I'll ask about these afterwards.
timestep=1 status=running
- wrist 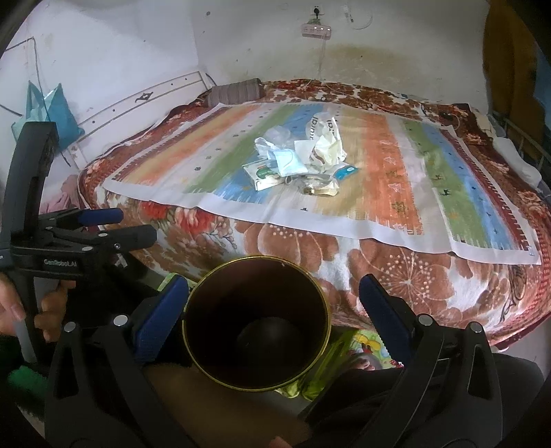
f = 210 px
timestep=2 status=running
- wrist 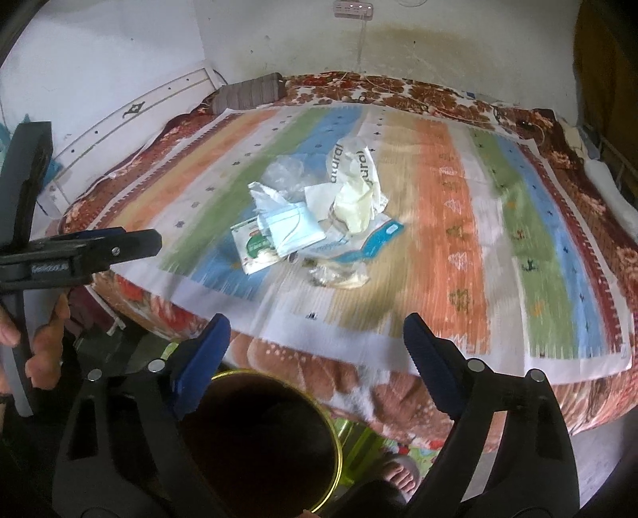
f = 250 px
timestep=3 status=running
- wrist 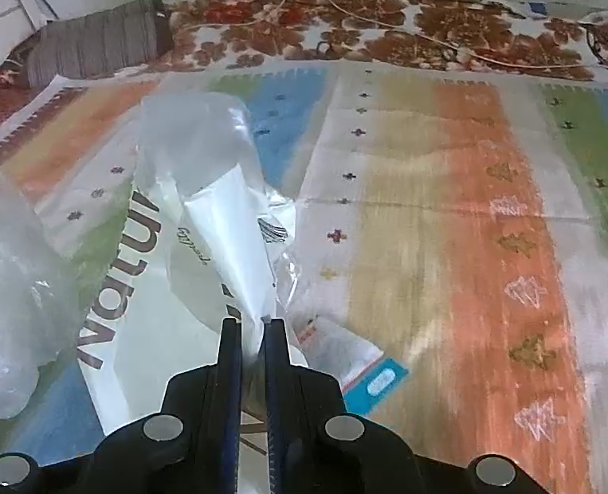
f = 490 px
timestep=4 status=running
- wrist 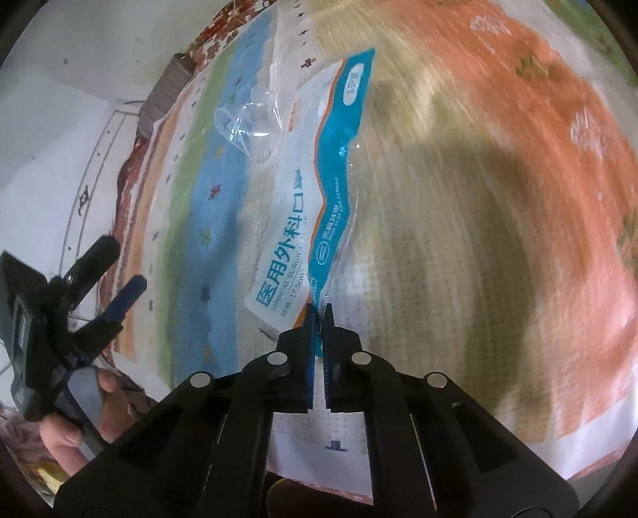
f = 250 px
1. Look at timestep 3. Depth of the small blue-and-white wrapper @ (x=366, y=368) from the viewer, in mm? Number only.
379
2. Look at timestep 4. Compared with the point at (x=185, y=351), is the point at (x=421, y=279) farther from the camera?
nope
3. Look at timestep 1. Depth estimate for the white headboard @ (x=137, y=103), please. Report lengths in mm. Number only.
978
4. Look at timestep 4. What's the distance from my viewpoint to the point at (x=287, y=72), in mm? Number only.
236
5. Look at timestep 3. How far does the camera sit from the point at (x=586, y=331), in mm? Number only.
389
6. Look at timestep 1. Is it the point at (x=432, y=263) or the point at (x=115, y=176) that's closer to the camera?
point at (x=432, y=263)
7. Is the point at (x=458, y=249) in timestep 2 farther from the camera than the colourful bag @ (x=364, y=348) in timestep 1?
nope
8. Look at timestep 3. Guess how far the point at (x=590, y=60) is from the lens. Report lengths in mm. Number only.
832
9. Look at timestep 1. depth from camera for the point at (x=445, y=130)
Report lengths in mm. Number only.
743
